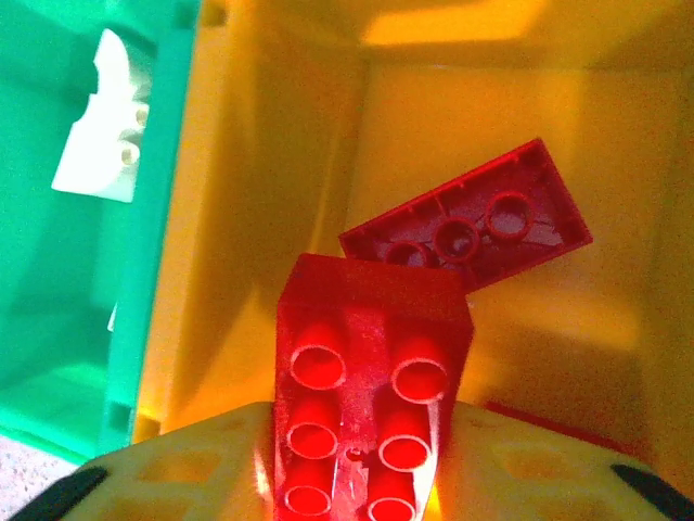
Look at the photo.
Next, the distance between the red lego located at x=371, y=370 and the yellow-orange container located at x=252, y=217. In cm, please.

5.0

What distance separates the yellow-orange container located at x=252, y=217 from the camera, in cm?

10.2

Work out whether the point at x=94, y=248 or the red lego located at x=371, y=370 is the more distant one.

point at x=94, y=248

